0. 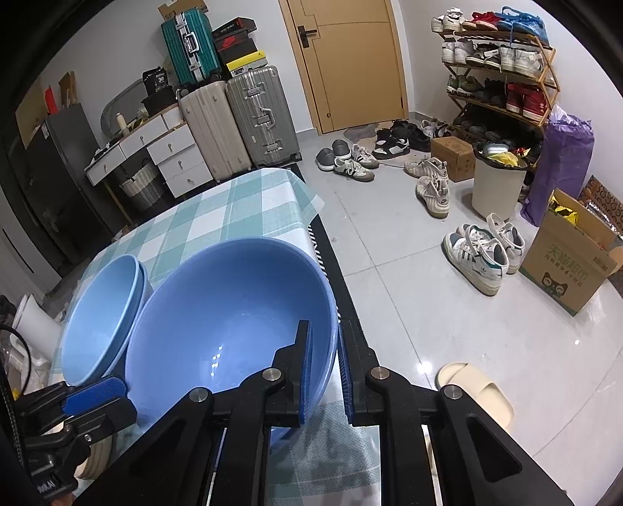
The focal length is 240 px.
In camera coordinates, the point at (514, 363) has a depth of 529 millimeters.
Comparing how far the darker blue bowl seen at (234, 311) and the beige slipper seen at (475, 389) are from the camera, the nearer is the darker blue bowl.
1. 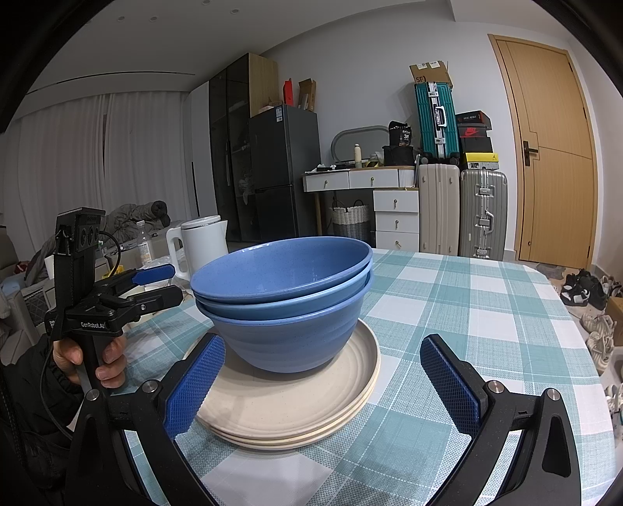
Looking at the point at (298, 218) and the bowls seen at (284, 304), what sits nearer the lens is the bowls seen at (284, 304).
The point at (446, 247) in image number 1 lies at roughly 1724 millimeters from the camera.
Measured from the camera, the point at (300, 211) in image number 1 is 2387 millimeters away.
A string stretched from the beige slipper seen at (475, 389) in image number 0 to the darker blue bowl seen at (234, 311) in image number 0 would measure 640 millimeters.
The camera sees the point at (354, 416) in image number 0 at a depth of 63 millimeters.
